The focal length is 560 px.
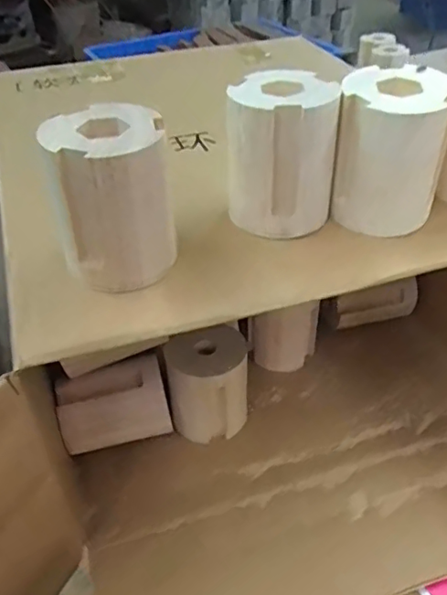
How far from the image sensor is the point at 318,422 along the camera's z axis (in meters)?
0.583

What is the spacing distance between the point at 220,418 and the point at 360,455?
5.61 inches

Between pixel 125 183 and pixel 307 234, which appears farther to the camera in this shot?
pixel 307 234

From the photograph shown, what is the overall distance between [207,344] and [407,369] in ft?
0.823

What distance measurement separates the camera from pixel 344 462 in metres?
0.542

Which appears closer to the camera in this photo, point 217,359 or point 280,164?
point 280,164

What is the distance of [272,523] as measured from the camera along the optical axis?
49.5cm

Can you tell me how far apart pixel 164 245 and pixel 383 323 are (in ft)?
1.262

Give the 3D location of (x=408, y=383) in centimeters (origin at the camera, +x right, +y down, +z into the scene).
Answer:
(20.8, 9.7, 63.2)

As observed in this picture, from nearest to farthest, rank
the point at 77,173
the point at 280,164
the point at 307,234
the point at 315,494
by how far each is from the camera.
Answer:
the point at 77,173 < the point at 280,164 < the point at 307,234 < the point at 315,494

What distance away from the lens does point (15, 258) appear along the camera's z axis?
401mm

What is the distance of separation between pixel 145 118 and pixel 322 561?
1.232 feet

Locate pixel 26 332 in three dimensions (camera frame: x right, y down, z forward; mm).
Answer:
(-124, 22, 351)

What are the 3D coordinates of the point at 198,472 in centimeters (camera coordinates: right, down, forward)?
(-2.4, 17.1, 54.1)

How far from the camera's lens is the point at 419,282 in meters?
0.661

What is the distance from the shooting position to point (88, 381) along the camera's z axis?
0.523 meters

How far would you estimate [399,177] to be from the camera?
1.340 ft

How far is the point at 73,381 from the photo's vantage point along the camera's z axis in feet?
1.700

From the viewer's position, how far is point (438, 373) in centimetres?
62.9

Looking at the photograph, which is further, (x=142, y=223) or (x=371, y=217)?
(x=371, y=217)

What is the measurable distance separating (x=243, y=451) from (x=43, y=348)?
0.282 m

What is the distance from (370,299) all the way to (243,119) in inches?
13.23

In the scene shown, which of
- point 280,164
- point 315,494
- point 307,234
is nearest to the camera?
point 280,164
